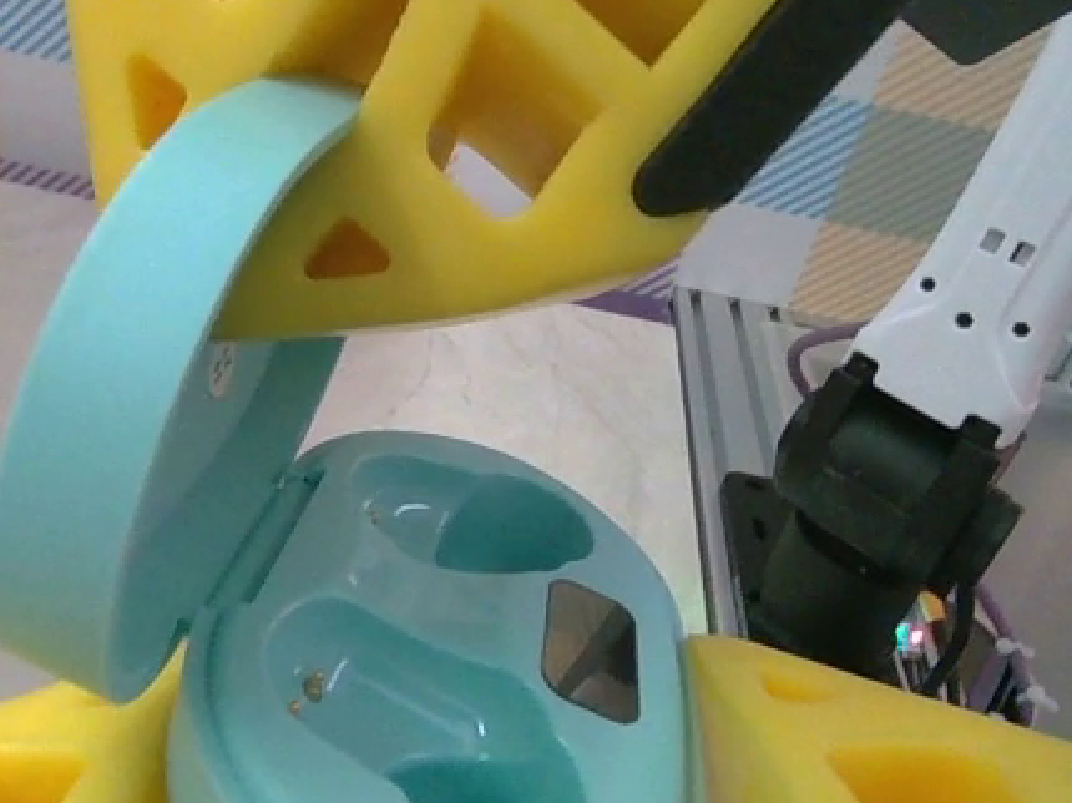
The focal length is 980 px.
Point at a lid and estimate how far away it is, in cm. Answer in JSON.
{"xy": [150, 440], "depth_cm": 5.7}
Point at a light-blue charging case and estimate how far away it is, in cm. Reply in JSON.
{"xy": [377, 756], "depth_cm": 7.0}
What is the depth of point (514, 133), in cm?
7.6
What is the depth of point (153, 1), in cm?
6.6
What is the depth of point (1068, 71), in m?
0.327
